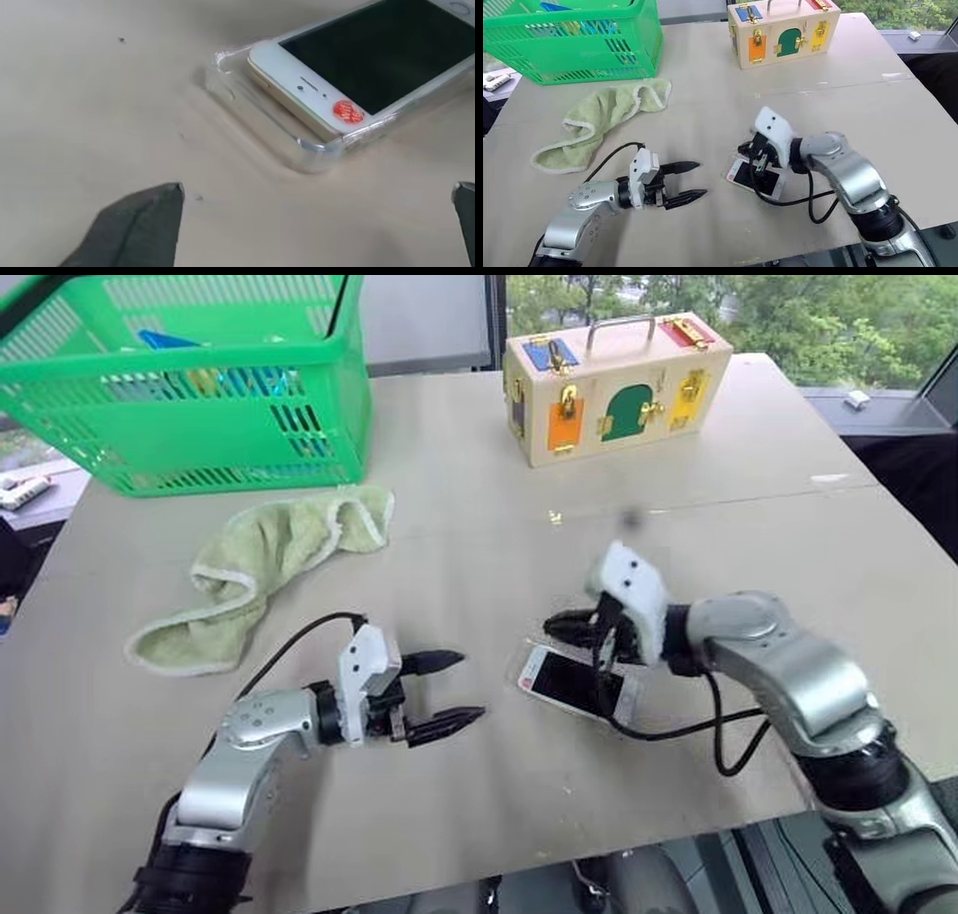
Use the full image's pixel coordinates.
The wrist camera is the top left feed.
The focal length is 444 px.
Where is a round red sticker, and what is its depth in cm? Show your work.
Location: (346, 111)
Endpoints: (335, 103), (359, 122)
Apparent size = √((359 - 335)² + (122 - 103)²) = 31 px
Real size ≈ 1.0 cm
Distance = focal length × real size / apparent size = 444 × 1.0 / 31 = 14.3 cm
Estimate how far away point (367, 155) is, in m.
0.15
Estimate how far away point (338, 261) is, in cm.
11.4
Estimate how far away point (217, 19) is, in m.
0.19
